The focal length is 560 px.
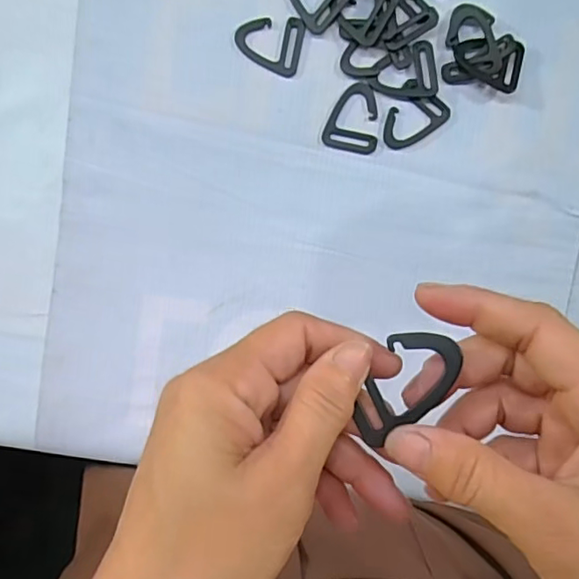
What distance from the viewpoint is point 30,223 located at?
38.9cm

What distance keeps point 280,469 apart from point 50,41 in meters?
0.345

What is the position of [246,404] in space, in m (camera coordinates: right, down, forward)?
(-0.013, 0.037, 0.177)

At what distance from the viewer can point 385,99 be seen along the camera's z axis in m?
0.370

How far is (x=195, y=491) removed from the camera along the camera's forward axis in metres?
0.160

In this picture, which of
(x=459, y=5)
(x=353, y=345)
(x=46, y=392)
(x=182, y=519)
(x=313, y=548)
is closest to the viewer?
(x=182, y=519)

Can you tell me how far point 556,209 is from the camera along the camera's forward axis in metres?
0.372

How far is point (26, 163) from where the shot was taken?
384 mm

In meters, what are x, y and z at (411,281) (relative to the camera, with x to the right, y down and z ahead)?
(0.083, -0.006, 0.380)

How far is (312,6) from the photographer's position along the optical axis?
0.364 m

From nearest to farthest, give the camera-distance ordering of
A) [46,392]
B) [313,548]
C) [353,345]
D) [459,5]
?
[353,345] → [313,548] → [459,5] → [46,392]

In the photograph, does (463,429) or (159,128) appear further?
(159,128)

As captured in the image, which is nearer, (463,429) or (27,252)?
(463,429)

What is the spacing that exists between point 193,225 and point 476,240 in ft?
0.633

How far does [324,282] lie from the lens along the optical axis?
0.387 metres

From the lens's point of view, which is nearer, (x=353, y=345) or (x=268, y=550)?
(x=268, y=550)

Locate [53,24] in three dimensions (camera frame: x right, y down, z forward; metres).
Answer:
(-0.159, -0.178, 0.376)

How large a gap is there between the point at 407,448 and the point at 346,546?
0.470 feet

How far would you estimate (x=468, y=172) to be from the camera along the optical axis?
14.66 inches

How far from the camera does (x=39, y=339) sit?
0.399 m

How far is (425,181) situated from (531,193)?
0.070 metres

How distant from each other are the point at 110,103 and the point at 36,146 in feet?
0.194

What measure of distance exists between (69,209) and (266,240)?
5.44 inches
